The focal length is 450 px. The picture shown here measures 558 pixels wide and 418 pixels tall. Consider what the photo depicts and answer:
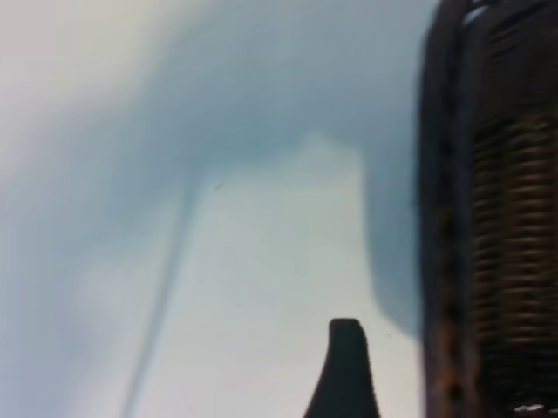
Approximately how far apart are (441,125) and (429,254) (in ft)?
0.201

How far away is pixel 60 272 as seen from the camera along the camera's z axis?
238 millimetres

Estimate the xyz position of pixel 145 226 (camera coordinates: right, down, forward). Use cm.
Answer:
(-7.1, 1.5, 23.1)

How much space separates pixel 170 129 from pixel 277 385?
0.140 meters

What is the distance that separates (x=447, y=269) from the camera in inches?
8.48

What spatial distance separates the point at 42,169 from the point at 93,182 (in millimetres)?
29

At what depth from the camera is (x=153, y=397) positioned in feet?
0.777

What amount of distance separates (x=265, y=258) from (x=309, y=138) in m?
0.063

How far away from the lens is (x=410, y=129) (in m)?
0.213

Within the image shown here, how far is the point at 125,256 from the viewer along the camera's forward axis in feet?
0.766

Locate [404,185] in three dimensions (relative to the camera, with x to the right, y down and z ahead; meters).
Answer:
(0.057, -0.006, 0.215)

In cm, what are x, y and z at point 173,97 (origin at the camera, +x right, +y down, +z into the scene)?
(-5.6, -5.0, 22.5)

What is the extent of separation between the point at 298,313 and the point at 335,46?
132 mm

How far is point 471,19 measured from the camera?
20.6cm

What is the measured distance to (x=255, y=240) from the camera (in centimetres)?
22.6

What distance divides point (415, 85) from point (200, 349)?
0.553ft

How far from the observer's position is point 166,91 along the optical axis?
0.225 meters

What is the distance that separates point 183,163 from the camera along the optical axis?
22.7 centimetres
